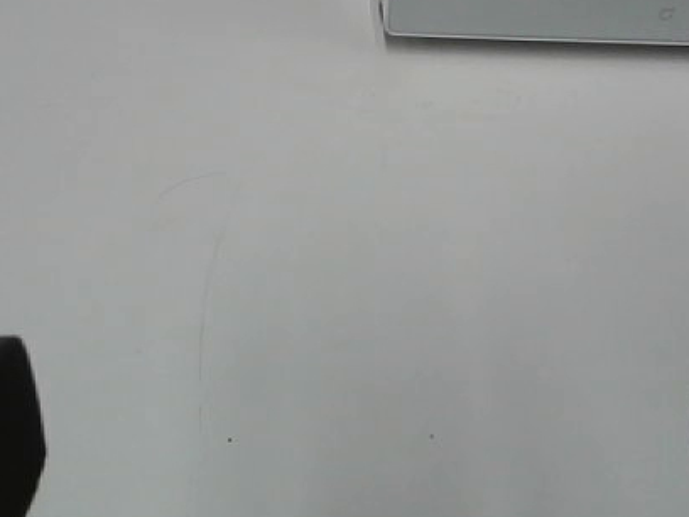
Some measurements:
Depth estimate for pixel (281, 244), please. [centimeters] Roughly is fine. 45 centimeters
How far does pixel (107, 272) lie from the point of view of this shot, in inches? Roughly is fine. 17 inches
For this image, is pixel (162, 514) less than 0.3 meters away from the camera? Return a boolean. false
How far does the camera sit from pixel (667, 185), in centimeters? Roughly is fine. 48 centimeters
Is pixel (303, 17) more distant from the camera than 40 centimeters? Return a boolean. true
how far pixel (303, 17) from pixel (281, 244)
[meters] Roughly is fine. 0.19 meters
